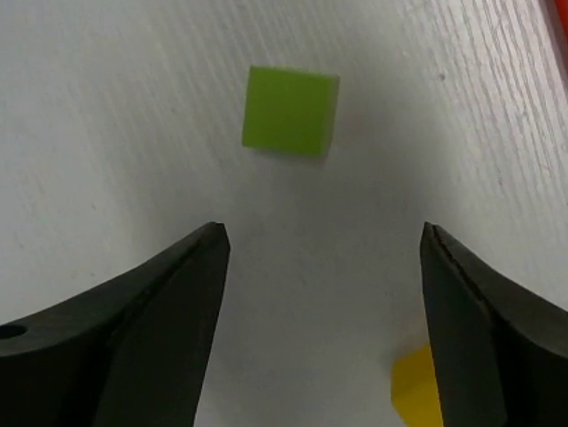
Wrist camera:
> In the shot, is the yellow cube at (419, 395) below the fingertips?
yes
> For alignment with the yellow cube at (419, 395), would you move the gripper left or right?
right
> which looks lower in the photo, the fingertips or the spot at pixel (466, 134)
the fingertips
